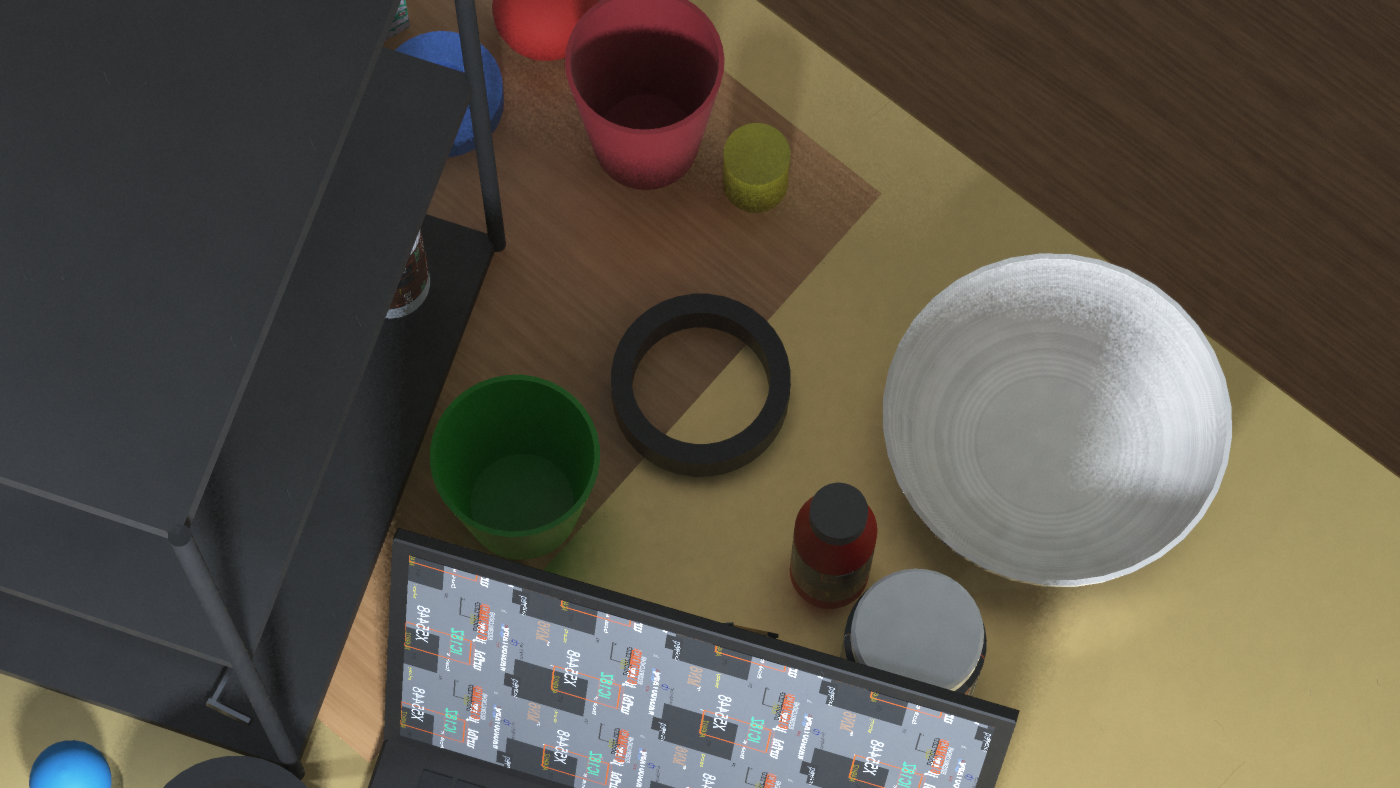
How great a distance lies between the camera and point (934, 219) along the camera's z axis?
1.93m

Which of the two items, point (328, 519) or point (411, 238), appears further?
point (328, 519)

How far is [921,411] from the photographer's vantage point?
187.1 centimetres

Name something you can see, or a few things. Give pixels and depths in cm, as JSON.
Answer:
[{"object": "cylinder", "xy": [756, 167], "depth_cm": 189.1}, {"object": "cup", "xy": [645, 86], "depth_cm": 193.8}]

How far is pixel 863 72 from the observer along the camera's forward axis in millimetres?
2969

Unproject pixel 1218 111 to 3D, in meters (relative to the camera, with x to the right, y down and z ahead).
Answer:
(0.449, -0.245, 2.960)

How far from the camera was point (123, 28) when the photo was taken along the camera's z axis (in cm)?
146.5

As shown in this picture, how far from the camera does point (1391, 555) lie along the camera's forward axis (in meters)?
1.87

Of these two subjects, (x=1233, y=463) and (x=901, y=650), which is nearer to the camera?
(x=901, y=650)

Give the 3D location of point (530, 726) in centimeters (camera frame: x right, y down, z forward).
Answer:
(-8.8, 17.2, 176.4)

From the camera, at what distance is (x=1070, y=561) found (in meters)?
1.84

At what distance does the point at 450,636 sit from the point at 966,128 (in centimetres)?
133.3

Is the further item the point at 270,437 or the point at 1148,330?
the point at 1148,330

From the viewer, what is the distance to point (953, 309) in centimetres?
187.2

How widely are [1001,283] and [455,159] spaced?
0.32m

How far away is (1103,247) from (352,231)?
134.9 cm

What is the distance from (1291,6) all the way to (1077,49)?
0.19 m

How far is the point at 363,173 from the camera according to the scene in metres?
1.68
